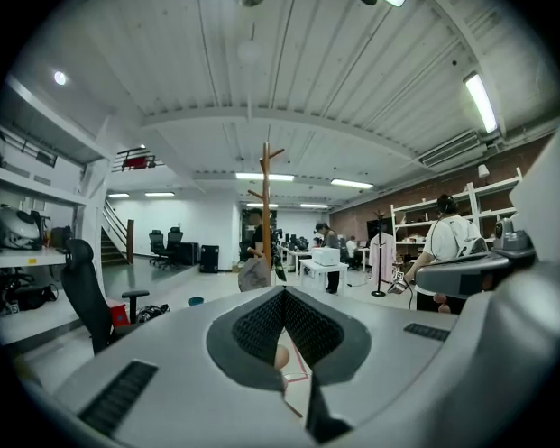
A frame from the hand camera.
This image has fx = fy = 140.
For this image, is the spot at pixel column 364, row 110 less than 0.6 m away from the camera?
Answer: no
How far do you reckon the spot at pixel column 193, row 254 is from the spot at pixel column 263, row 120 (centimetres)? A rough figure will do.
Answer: 393 cm
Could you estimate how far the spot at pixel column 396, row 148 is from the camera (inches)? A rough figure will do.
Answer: 68 in
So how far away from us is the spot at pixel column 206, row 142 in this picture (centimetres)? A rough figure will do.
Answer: 203 cm
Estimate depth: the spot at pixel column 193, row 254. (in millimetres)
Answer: 3644 mm
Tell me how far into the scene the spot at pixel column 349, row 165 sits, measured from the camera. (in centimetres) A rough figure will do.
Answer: 277 cm
